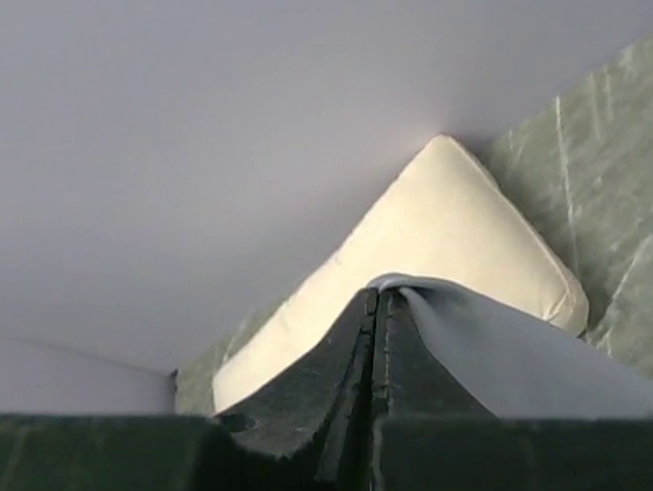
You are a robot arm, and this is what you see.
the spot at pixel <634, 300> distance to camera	569 millimetres
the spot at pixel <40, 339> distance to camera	1037 millimetres
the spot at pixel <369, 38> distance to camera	635 millimetres
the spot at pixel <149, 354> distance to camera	1111 millimetres
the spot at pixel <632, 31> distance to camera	655 millimetres
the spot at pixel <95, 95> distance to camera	663 millimetres
